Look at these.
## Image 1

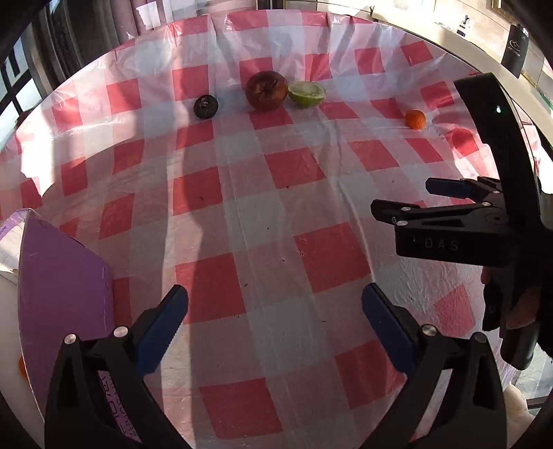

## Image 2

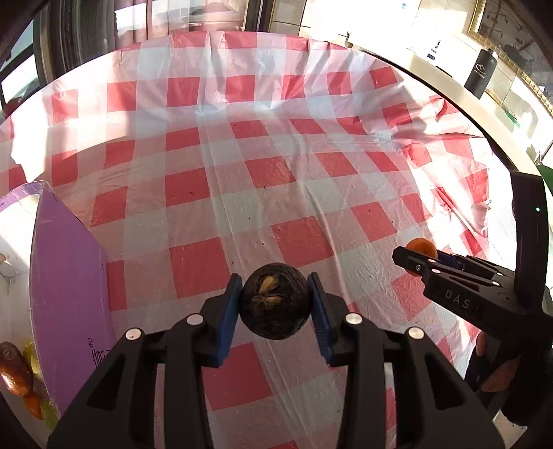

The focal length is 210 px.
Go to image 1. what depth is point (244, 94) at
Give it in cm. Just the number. 30.1
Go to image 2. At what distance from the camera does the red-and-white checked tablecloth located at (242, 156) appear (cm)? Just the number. 29.5
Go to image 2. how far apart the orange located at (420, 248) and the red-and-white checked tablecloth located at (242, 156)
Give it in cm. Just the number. 25.5
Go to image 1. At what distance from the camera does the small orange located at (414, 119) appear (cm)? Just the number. 27.0
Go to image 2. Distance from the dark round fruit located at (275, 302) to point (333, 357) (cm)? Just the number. 4.3
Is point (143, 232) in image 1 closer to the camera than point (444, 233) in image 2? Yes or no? Yes
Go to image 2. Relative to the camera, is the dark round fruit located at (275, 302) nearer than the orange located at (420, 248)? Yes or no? Yes
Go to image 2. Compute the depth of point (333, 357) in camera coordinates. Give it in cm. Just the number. 6.1
